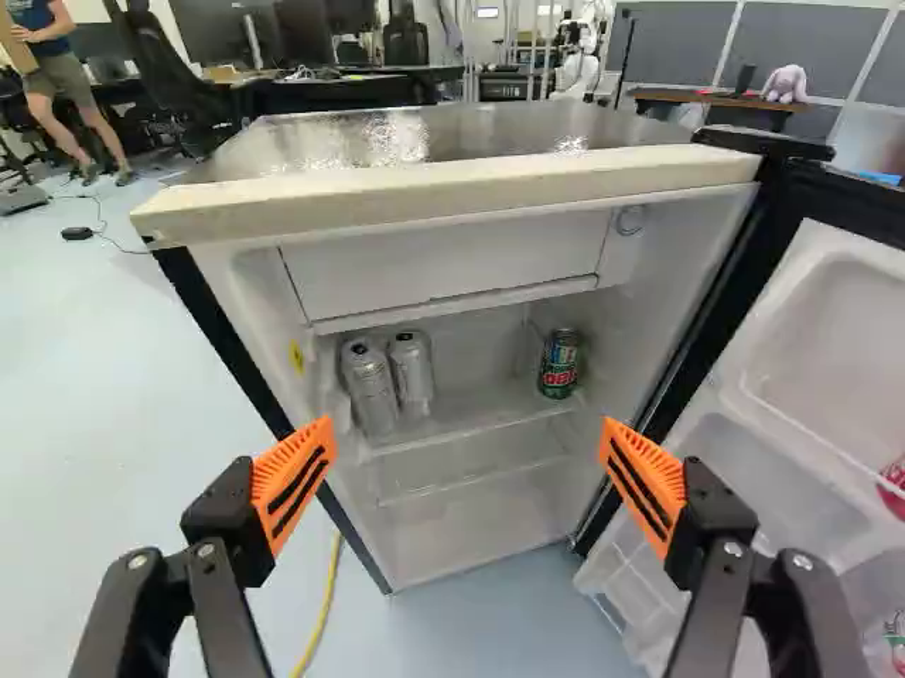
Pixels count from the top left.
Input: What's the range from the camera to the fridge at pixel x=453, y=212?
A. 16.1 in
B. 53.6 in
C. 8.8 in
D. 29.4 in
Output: C
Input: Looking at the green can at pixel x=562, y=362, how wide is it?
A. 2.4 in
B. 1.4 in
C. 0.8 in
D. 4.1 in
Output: A
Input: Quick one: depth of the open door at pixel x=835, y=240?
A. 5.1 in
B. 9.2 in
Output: B
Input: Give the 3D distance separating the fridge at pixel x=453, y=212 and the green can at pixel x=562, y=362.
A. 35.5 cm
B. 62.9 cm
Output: A
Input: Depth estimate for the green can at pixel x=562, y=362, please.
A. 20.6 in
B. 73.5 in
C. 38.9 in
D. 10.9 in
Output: A
